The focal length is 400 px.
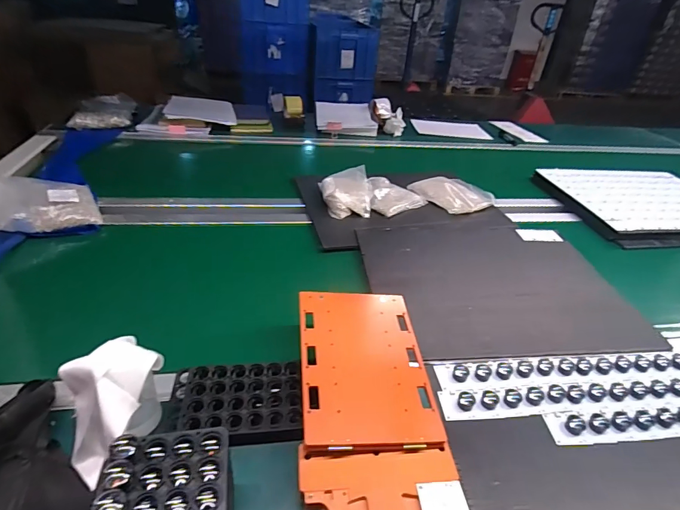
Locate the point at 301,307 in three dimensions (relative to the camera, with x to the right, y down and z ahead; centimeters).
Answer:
(-5.5, 7.5, 57.5)

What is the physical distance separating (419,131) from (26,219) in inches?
50.10

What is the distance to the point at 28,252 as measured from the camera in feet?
2.590

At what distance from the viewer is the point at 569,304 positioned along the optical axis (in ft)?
2.454

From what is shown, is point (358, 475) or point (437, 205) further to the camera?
point (437, 205)

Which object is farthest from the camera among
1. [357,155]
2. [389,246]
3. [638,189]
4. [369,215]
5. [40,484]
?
[357,155]

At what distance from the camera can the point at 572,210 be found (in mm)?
1053

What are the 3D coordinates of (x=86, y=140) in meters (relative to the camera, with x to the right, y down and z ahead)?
(-0.757, -0.344, 1.198)

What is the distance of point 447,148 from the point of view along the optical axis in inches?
59.33

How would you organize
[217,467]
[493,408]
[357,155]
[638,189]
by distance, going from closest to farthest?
[217,467]
[493,408]
[638,189]
[357,155]

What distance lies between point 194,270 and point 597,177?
1.142 meters

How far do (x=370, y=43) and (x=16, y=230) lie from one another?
7.104ft

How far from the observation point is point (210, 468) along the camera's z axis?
351mm

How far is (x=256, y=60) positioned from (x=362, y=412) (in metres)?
2.348

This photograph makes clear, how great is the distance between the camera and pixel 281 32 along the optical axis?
2286 millimetres

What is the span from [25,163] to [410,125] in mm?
1241

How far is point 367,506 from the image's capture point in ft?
1.312

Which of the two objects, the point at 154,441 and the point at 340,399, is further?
the point at 340,399

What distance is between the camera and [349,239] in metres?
0.834

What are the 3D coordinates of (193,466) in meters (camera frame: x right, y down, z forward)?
(-0.128, 0.185, 0.350)

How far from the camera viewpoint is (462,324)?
2.257 feet

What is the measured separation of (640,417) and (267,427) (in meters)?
0.488

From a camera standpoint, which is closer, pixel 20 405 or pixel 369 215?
pixel 20 405
